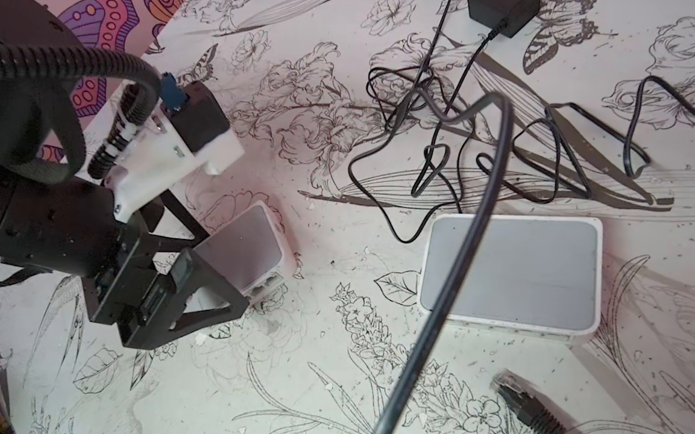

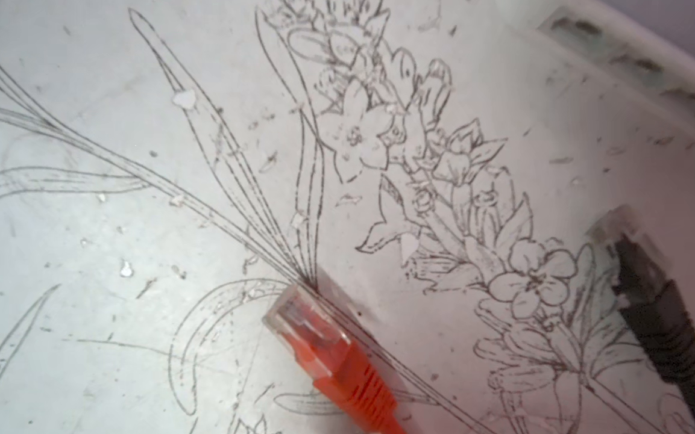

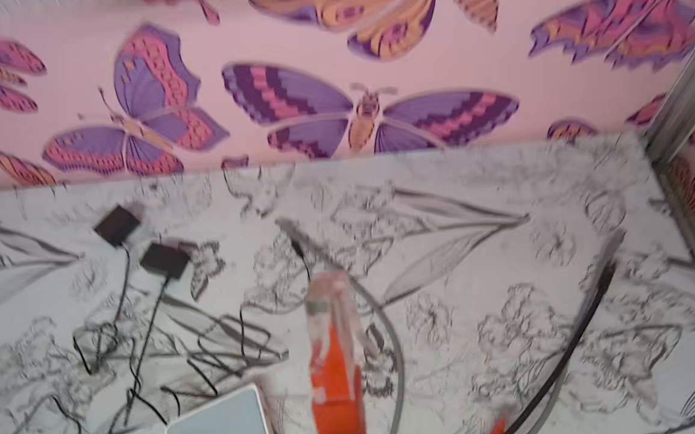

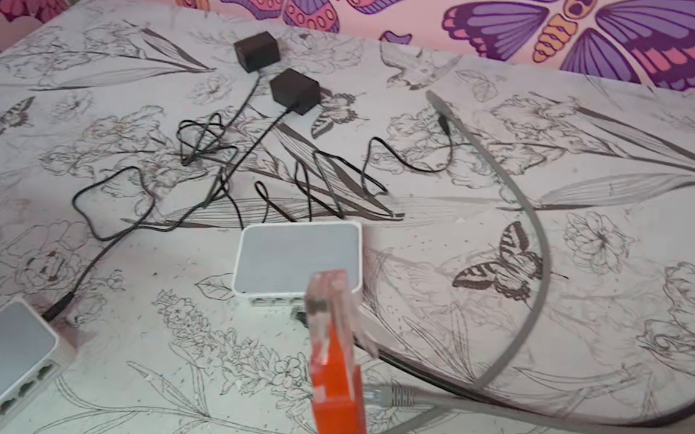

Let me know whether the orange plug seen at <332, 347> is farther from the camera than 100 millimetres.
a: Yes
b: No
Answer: b: No
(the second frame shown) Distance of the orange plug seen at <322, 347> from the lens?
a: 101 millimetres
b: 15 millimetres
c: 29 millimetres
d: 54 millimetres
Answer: a: 101 millimetres
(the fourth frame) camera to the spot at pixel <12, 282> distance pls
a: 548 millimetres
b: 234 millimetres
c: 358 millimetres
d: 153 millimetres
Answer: c: 358 millimetres
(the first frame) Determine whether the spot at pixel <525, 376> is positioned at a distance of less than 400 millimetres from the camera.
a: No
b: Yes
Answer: b: Yes
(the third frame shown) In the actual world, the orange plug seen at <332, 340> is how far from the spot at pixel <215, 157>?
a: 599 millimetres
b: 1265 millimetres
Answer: a: 599 millimetres
